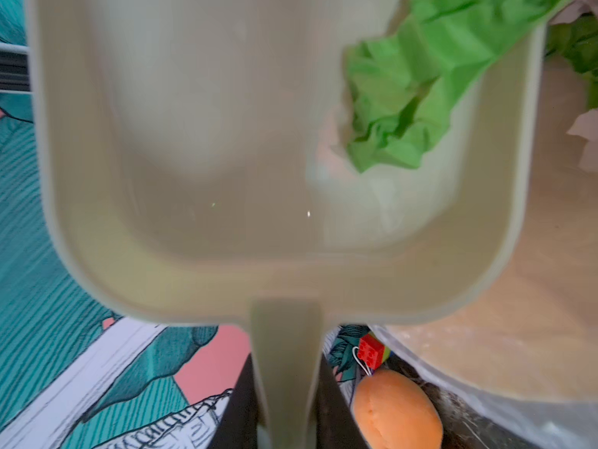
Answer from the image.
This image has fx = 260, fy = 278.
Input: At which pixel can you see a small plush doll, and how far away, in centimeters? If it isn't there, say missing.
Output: missing
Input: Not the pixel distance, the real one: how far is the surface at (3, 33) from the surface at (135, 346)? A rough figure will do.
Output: 36 cm
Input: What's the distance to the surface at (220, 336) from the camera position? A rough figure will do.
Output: 36 cm
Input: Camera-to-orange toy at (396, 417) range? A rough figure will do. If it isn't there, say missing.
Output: 36 cm
